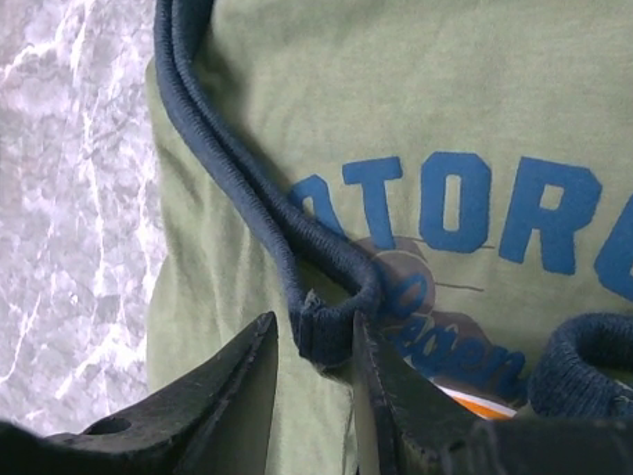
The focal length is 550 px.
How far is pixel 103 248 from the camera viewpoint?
0.828ft

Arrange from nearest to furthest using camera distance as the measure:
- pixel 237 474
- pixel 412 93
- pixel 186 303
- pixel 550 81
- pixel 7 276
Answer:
pixel 237 474 → pixel 550 81 → pixel 412 93 → pixel 186 303 → pixel 7 276

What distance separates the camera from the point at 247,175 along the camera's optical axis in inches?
7.11

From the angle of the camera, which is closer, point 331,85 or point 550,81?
point 550,81

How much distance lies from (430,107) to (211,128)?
0.075 metres

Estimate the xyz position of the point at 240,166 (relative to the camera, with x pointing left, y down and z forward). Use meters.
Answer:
(0.025, -0.023, 0.181)

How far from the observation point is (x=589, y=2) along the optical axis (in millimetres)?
121

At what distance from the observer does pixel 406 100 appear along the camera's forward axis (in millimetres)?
151

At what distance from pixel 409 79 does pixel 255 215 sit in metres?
0.064

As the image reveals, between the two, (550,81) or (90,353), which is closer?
(550,81)

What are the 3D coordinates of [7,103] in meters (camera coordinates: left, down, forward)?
(0.160, -0.070, 0.288)

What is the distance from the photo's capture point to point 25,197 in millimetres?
290

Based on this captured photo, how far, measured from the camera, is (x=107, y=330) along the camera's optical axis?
0.260 m

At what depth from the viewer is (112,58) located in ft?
0.752

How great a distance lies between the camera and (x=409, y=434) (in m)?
0.067

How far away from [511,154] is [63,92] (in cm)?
20.9

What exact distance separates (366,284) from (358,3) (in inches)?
3.16

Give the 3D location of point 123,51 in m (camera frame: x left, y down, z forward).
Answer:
(0.078, -0.075, 0.224)

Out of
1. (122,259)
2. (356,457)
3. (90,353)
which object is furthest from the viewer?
(90,353)

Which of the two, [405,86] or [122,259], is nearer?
[405,86]

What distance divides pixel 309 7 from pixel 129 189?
0.374ft

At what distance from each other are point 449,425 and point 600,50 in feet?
0.310

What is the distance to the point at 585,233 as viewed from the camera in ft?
0.417
